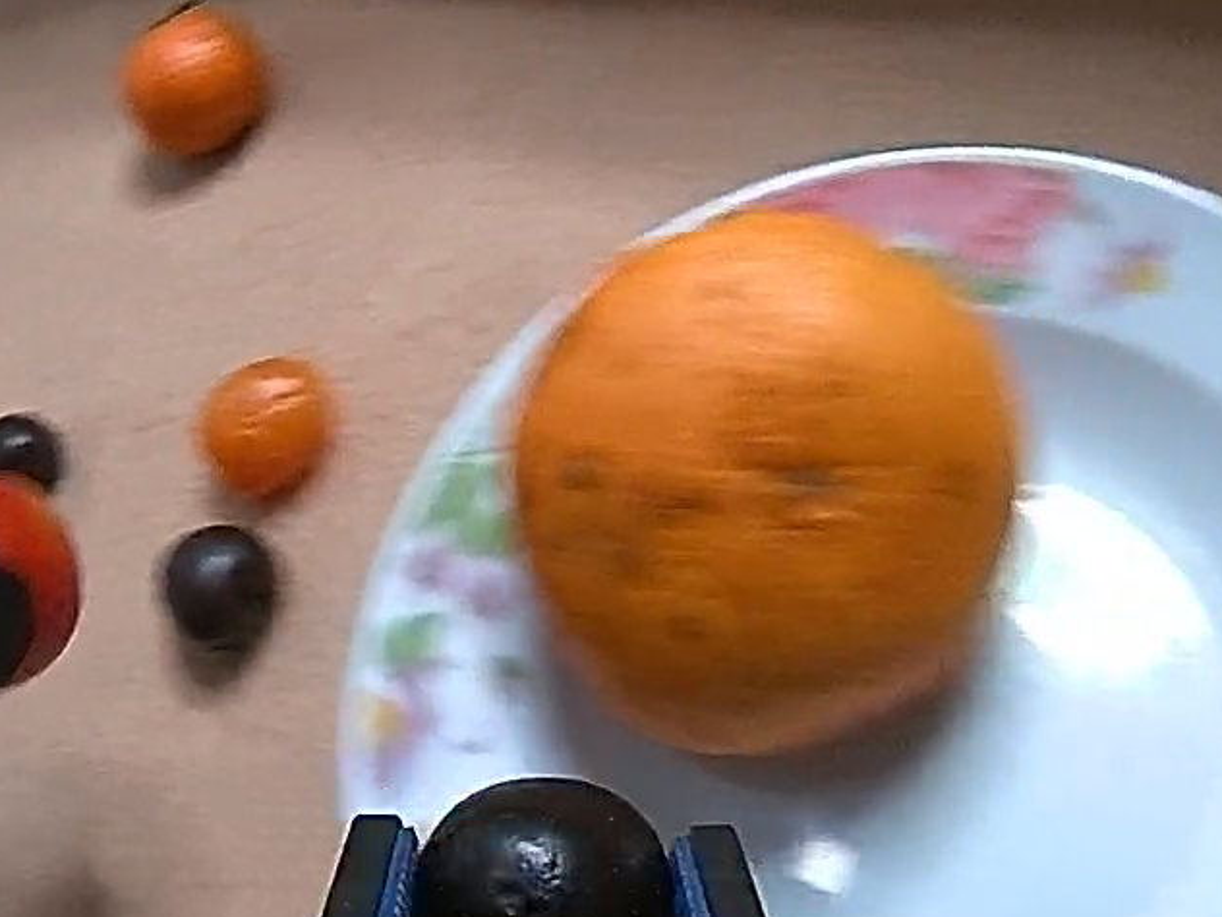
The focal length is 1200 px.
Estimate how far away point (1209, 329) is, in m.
0.157
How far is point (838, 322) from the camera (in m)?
0.140
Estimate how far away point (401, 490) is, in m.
0.225
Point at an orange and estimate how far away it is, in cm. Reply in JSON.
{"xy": [762, 457], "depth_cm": 13.4}
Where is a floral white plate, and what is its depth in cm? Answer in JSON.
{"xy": [1213, 857], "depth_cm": 15.0}
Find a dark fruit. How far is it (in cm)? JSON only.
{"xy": [546, 875], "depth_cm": 11.1}
